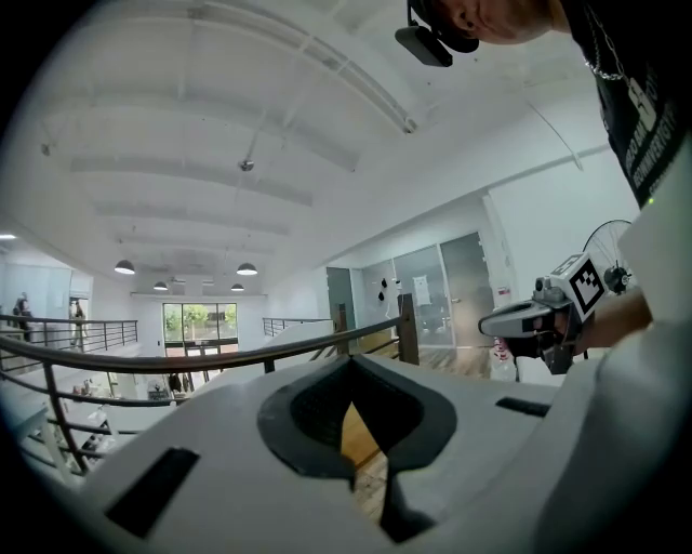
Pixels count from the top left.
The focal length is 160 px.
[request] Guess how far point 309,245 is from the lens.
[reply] About 3.9 m.
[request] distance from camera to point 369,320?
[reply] About 5.2 m.
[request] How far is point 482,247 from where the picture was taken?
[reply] About 3.0 m.
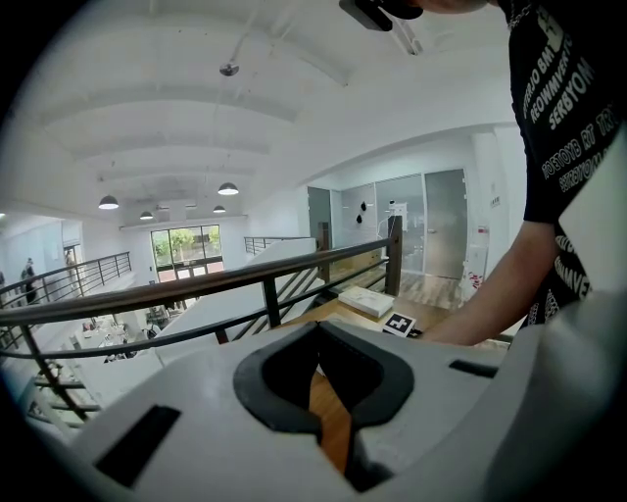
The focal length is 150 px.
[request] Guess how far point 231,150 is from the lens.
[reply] About 3.5 m.
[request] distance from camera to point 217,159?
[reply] About 3.8 m.
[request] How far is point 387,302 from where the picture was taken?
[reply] About 0.7 m.
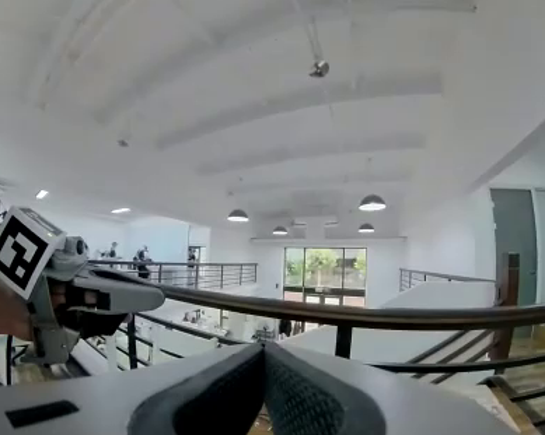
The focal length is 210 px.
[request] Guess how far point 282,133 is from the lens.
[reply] About 4.4 m.
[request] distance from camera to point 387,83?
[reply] About 2.9 m.
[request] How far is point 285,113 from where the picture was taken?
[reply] About 3.8 m.
